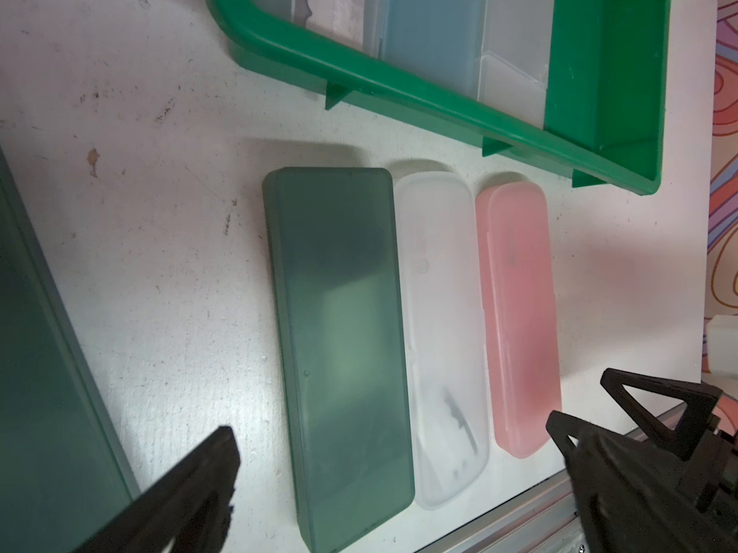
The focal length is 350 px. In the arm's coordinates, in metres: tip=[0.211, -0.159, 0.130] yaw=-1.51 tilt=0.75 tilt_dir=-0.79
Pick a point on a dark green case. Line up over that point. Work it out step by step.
Dark green case: at (331, 209)
Spot straight below the gripper: (293, 358)
Gap right in the picture ≈ 0.019 m
Gap up in the picture ≈ 0.071 m
Picture right, in the arm's axes = (cos(yaw), sin(yaw)) = (cos(-1.51), sin(-1.51)) = (0.061, -0.998)
Picture up, in the arm's axes = (-sin(yaw), cos(yaw)) = (0.998, 0.061)
Move = gap right × picture right + gap up × picture up = 0.019 × (0.061, -0.998) + 0.071 × (0.998, 0.061) = (0.072, -0.015) m
New position = tip + move = (0.211, -0.159) + (0.072, -0.015) = (0.283, -0.174) m
Length of the move = √(0.072² + (-0.015)²) = 0.074 m
Lined up already (within 0.02 m)? 0.074 ≥ 0.02, so no
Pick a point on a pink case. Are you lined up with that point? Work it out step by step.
Pink case: at (511, 207)
Spot straight below the gripper: (293, 358)
Gap right in the picture ≈ 0.174 m
Gap up in the picture ≈ 0.082 m
Picture right, in the arm's axes = (cos(yaw), sin(yaw)) = (cos(-1.51), sin(-1.51)) = (0.061, -0.998)
Picture up, in the arm's axes = (-sin(yaw), cos(yaw)) = (0.998, 0.061)
Move = gap right × picture right + gap up × picture up = 0.174 × (0.061, -0.998) + 0.082 × (0.998, 0.061) = (0.092, -0.169) m
New position = tip + move = (0.211, -0.159) + (0.092, -0.169) = (0.303, -0.328) m
Length of the move = √(0.092² + (-0.169)²) = 0.192 m
Lined up (within 0.02 m)? 0.192 ≥ 0.02, so no
